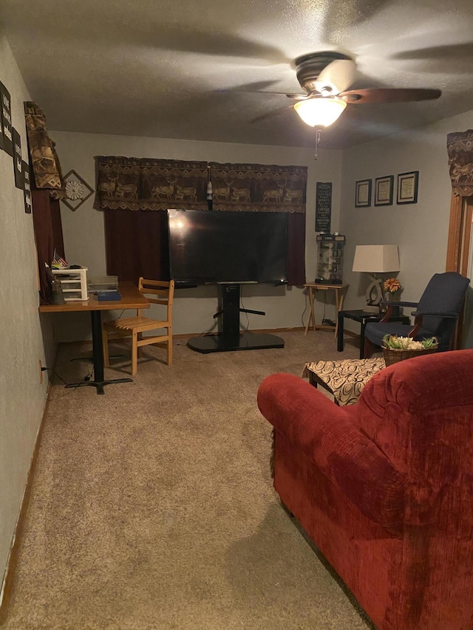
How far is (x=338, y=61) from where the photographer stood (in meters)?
2.55

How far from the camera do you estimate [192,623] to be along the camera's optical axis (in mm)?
1588

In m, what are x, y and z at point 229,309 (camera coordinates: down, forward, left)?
(-0.07, 5.34, 0.08)

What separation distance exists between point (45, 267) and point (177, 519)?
2333 mm

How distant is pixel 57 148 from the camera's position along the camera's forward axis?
4.92 m

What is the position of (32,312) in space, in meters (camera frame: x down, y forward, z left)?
(-0.01, 3.00, 1.34)

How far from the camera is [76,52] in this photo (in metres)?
2.69

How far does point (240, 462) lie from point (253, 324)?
3399mm

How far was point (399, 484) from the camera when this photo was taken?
1.24 metres

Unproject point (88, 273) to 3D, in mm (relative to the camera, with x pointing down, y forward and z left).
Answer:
(-476, 5273, 1705)

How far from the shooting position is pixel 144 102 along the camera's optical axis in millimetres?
3701

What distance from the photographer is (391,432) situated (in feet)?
4.12

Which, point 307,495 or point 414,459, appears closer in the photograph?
point 414,459

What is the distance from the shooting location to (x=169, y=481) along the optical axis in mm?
2467

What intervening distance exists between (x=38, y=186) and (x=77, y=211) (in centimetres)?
189

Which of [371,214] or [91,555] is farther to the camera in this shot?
[371,214]

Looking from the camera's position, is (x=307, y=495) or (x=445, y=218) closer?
(x=307, y=495)

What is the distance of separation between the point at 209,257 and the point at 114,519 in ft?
11.5

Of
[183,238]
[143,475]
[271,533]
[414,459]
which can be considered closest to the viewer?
[414,459]

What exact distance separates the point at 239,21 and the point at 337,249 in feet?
12.7

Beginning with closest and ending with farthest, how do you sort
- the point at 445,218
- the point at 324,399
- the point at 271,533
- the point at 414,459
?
1. the point at 414,459
2. the point at 324,399
3. the point at 271,533
4. the point at 445,218

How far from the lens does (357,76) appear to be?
3107mm

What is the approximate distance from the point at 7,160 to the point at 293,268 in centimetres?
408
